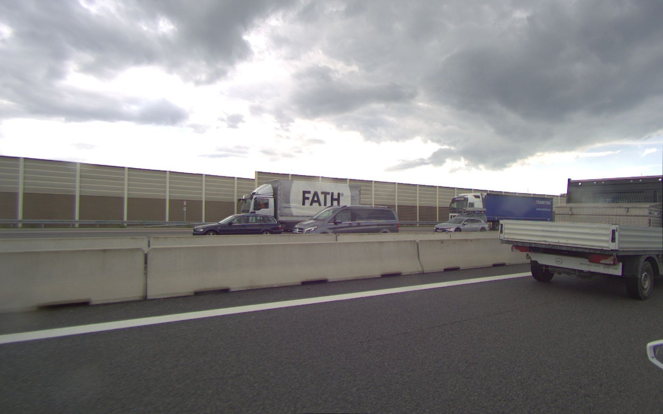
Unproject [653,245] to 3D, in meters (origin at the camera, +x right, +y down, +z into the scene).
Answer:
(6.22, 0.68, 6.62)

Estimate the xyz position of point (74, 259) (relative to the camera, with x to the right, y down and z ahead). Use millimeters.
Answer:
(-3894, 726, 5101)

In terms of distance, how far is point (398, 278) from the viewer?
25.0ft

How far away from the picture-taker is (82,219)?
104 ft

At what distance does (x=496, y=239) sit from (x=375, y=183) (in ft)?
135

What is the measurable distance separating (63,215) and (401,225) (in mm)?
32714

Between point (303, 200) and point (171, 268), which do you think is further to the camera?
point (303, 200)

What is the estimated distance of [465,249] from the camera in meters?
6.16

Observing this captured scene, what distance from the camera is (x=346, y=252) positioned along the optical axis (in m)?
7.55

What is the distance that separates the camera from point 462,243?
20.0ft

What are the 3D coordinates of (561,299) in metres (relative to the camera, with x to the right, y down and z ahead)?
(3.89, 1.48, 5.81)

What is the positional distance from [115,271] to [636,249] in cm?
902

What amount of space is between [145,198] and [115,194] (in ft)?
8.83

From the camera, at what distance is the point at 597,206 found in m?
5.96

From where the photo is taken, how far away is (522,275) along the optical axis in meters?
5.27

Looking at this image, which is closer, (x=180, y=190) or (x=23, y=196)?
(x=23, y=196)

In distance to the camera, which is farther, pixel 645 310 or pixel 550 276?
pixel 645 310

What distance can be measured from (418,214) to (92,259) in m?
47.3

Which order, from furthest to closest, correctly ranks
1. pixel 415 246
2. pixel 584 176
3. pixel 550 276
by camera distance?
pixel 415 246
pixel 584 176
pixel 550 276

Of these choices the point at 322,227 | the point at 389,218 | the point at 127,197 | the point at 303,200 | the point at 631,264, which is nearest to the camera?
the point at 631,264

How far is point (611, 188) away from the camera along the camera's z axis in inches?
251

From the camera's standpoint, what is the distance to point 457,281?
21.4 ft

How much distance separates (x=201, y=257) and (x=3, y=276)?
2.58m
